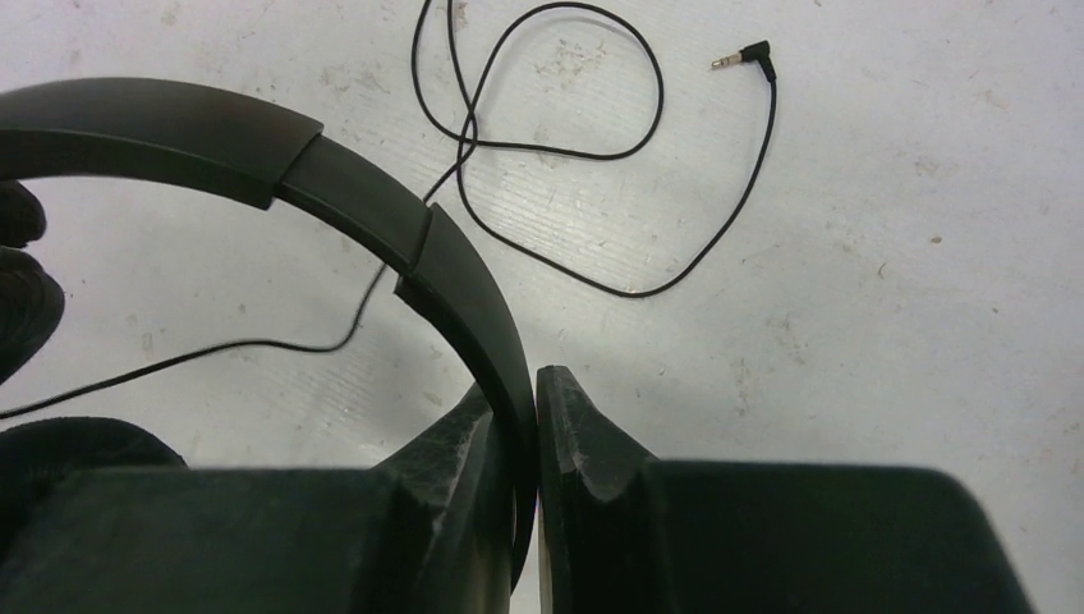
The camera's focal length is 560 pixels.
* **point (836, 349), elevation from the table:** 0.0 centimetres
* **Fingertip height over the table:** 14.0 centimetres
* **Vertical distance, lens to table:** 28.8 centimetres
